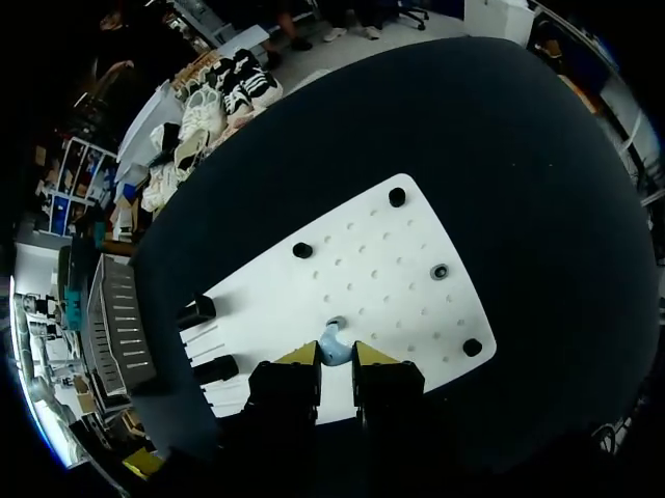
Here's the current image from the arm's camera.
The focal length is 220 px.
direct distance the surface at (276, 304)–the surface at (502, 183) ... 0.22m
the surface at (441, 125) depth from viewpoint ... 0.16m
the surface at (352, 303) depth estimate ... 0.16m
